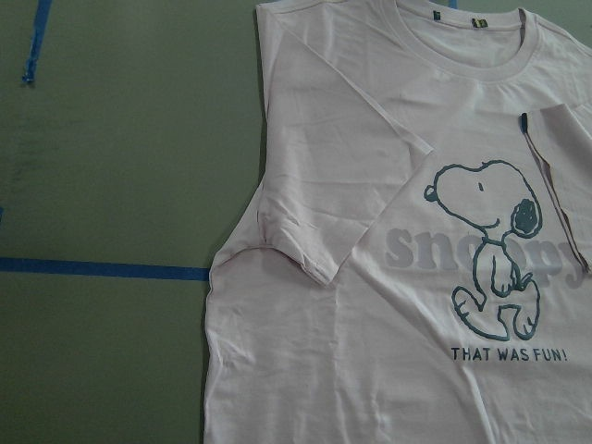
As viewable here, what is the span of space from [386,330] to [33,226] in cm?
28.3

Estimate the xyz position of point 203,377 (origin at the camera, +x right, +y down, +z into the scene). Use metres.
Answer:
(-0.068, 0.112, 0.313)

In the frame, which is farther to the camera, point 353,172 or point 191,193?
point 353,172

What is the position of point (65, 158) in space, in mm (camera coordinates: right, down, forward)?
(-182, -52, 338)

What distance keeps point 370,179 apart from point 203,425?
0.788 feet

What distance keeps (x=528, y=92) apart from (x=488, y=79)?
4.8cm

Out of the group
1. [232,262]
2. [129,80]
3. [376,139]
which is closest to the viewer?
[232,262]

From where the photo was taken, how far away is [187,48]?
388 mm

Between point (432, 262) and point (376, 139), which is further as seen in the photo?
point (376, 139)

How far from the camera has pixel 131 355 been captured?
307 millimetres

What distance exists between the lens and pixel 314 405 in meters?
0.323

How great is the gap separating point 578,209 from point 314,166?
27.0cm

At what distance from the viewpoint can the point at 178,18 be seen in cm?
39.5

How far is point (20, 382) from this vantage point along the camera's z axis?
0.289 meters

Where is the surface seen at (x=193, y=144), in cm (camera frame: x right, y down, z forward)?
(-8.7, -6.7, 36.3)

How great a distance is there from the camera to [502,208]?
40.8cm

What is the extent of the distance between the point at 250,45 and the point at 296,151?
0.374ft

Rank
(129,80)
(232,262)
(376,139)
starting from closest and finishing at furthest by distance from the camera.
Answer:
(232,262) → (129,80) → (376,139)

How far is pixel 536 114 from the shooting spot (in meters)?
0.443

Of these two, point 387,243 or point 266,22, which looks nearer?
point 387,243

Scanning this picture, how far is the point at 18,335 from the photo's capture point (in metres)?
0.297

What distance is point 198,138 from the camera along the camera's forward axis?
1.199ft

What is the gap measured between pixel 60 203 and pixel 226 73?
0.584ft
